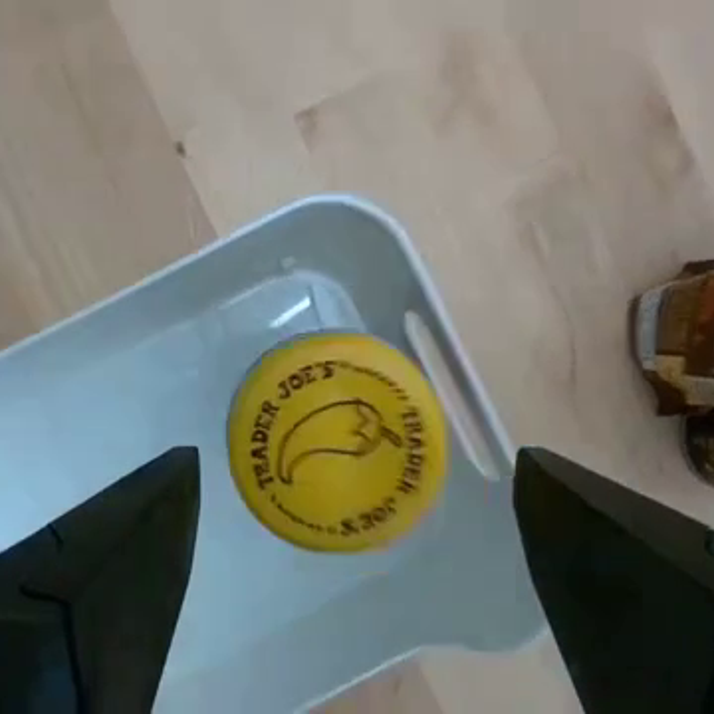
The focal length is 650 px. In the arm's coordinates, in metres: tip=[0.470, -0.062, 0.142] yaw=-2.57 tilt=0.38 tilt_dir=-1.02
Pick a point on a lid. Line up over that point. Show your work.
Lid: at (336, 419)
Spot straight below the gripper: (346, 451)
Gap right in the picture ≈ -0.003 m
Gap up in the picture ≈ 0.007 m
Picture right, in the arm's axes = (cos(yaw), sin(yaw)) = (cos(-2.57), sin(-2.57)) = (-0.841, -0.541)
Picture up, in the arm's axes = (-sin(yaw), cos(yaw)) = (0.541, -0.841)
Move = gap right · picture right + gap up · picture up = -0.003 · (-0.841, -0.541) + 0.007 · (0.541, -0.841) = (0.006, -0.004) m
Target = tip + move = (0.470, -0.062) + (0.006, -0.004) = (0.476, -0.066) m
Length of the move = √(0.006² + (-0.004)²) = 0.007 m
Lined up before the move (within 0.02 m)? 0.007 < 0.02, so yes
